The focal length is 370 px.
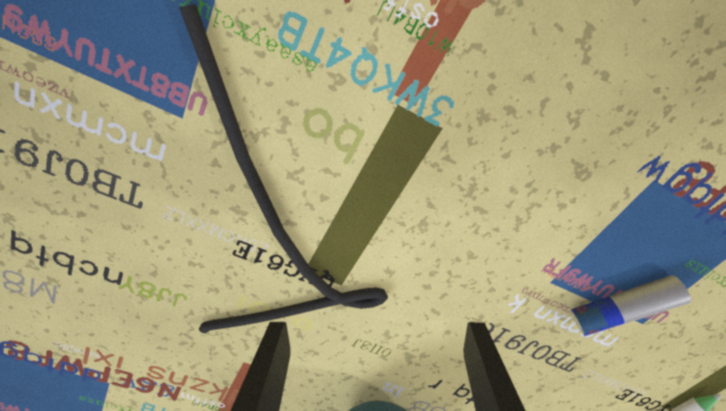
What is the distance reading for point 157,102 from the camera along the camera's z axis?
0.468ft

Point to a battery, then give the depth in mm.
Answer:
(631, 305), 182 mm

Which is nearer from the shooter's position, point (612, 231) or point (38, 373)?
point (612, 231)

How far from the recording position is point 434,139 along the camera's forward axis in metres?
0.151

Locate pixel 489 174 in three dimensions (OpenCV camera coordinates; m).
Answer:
(0.054, -0.013, 0.159)

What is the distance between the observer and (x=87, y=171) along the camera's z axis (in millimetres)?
157

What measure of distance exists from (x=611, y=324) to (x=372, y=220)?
0.428 ft

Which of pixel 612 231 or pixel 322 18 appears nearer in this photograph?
pixel 322 18

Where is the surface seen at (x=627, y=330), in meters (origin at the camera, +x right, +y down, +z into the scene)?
(0.147, 0.069, 0.208)

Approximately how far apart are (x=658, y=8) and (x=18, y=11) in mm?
218

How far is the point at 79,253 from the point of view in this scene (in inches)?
7.05

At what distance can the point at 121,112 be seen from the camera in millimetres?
145

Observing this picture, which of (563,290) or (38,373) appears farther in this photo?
(38,373)

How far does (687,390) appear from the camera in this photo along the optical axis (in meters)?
0.236

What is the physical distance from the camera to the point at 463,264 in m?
0.183

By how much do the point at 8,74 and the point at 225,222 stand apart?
9.4cm

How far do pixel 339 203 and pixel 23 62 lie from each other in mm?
127

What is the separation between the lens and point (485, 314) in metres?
0.201
